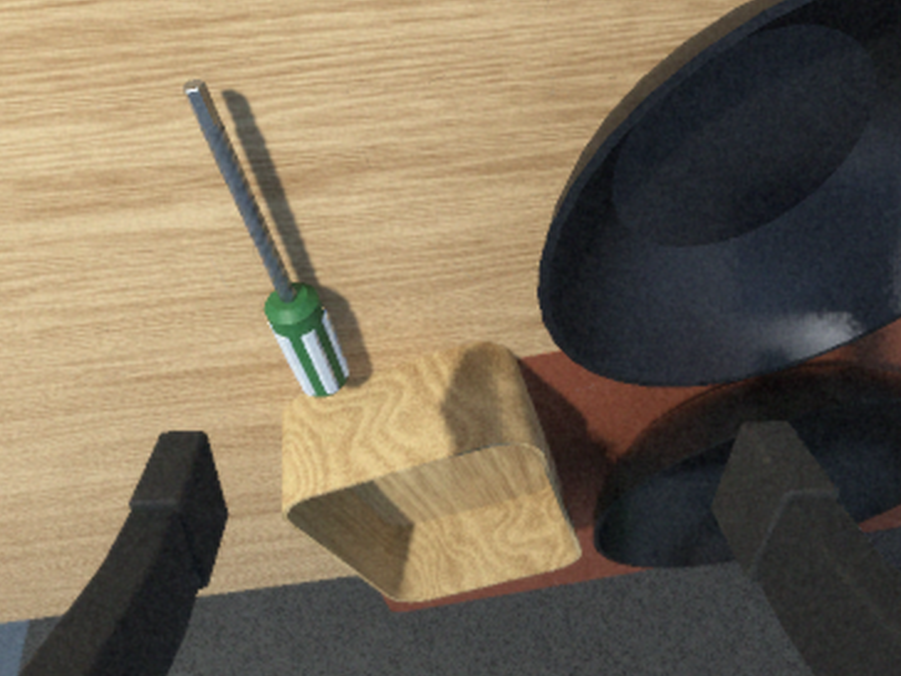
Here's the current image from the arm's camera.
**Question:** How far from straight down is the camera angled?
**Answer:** 52°.

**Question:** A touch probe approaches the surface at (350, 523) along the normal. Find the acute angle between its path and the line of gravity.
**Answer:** 90°.

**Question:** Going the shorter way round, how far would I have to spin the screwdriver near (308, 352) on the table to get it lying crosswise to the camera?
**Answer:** 84°.

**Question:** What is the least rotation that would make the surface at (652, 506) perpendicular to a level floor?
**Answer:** 51°.

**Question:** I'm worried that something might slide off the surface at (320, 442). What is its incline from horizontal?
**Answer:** 90°.

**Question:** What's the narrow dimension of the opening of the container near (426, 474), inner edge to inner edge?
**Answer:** 4 in.

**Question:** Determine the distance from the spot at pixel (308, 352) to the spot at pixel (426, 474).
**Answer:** 6 in.

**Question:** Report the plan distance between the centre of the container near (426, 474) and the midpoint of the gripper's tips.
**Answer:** 7 in.

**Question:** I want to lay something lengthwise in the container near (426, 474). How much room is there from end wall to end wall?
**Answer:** 6 in.

